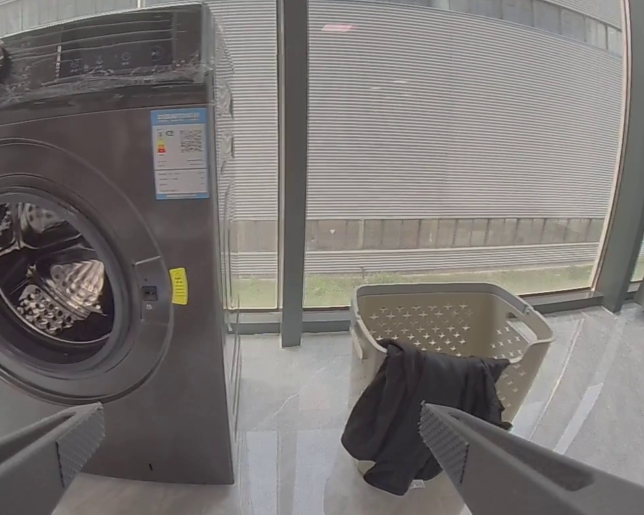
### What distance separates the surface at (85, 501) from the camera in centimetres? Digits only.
51.5

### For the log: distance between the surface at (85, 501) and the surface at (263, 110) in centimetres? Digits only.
110.0

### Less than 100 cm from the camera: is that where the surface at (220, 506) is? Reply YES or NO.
YES.

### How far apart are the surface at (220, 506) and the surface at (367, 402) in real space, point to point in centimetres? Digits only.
36.8

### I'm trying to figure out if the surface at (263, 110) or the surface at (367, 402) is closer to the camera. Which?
surface at (367, 402)

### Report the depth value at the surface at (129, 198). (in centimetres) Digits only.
38.5

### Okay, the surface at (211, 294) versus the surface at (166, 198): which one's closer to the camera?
surface at (166, 198)

